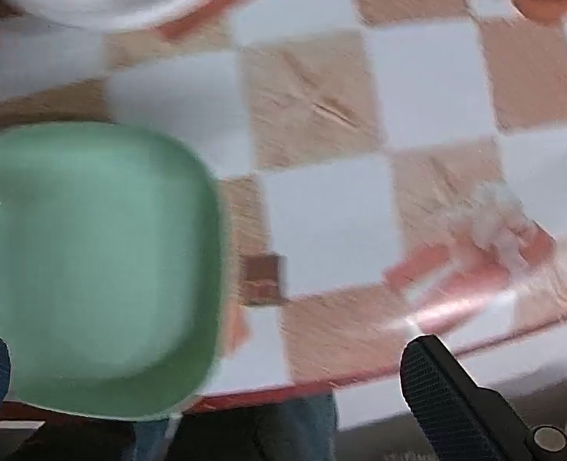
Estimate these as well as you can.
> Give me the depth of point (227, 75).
That's 21.8 centimetres.
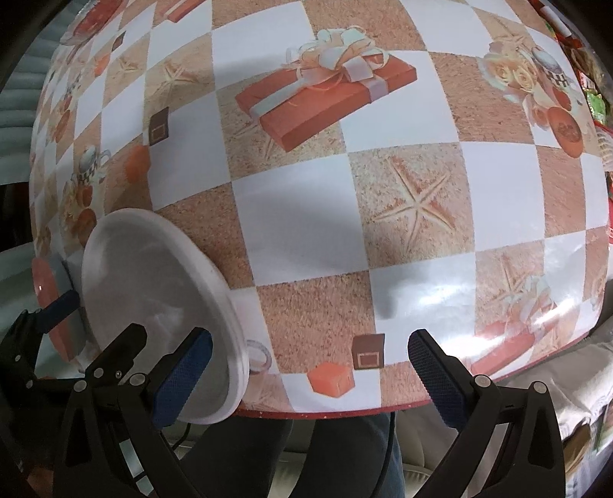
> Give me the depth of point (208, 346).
That's 10.3 centimetres.
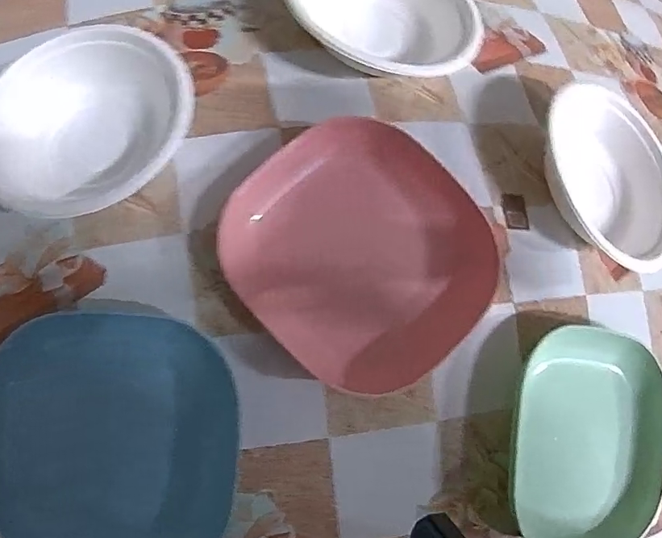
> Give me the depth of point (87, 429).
That's 24.2 centimetres.
